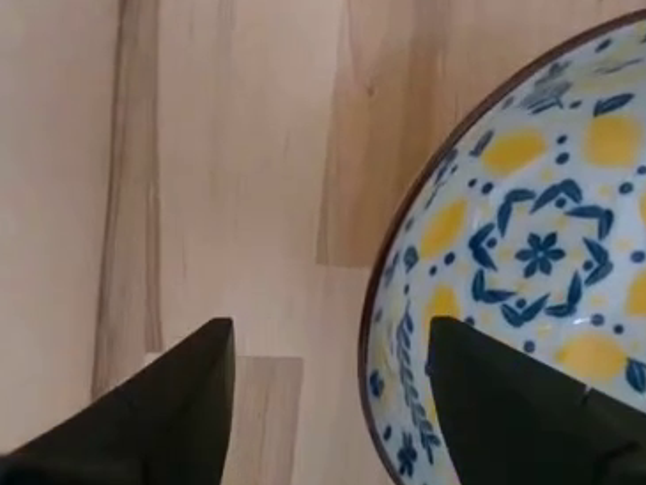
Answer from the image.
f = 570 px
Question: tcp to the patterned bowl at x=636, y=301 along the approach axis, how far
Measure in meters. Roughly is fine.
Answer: 0.03 m

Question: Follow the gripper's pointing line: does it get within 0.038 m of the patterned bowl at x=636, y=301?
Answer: no

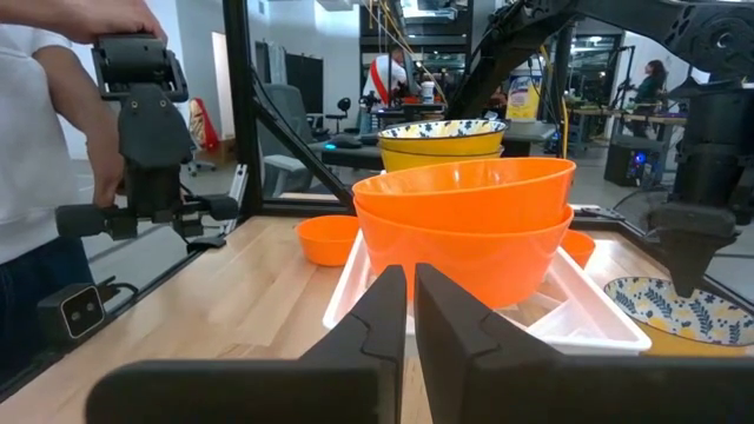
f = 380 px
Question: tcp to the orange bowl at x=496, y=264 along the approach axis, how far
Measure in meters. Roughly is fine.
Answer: 0.05 m

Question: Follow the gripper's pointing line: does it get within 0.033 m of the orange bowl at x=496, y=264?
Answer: no

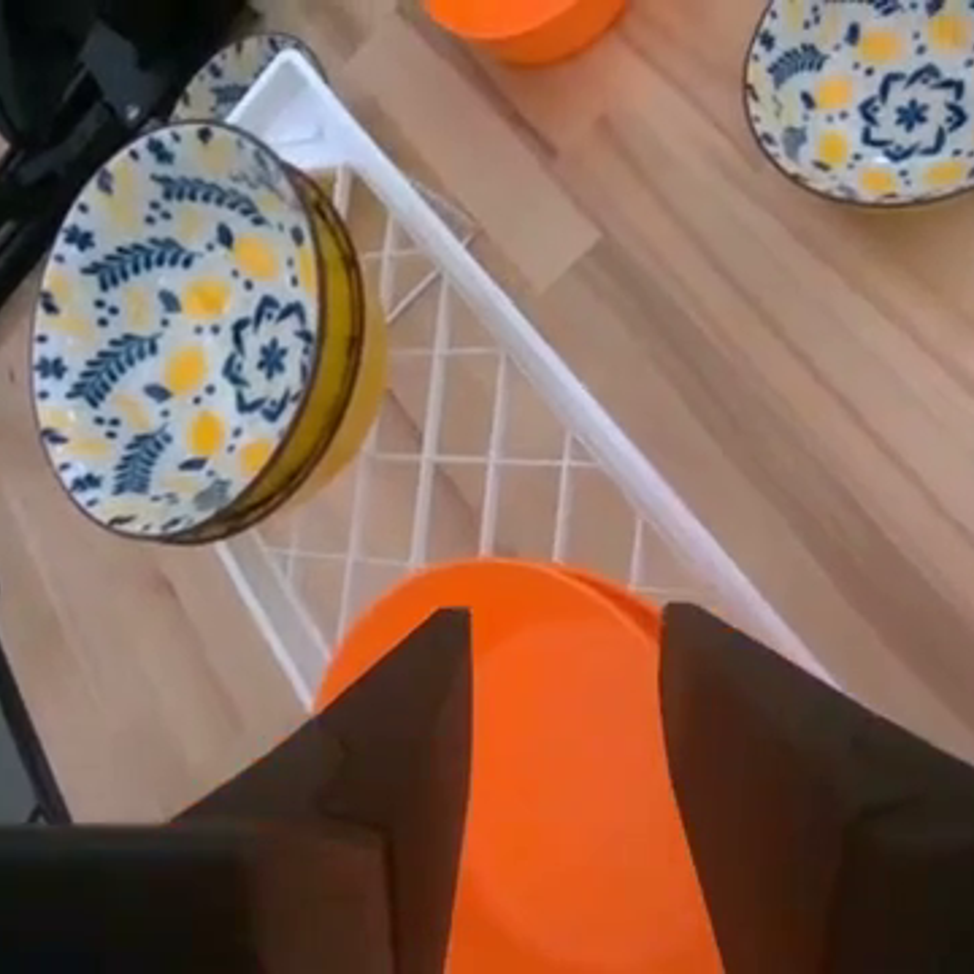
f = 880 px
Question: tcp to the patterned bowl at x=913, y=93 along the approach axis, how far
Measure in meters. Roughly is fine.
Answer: 0.31 m

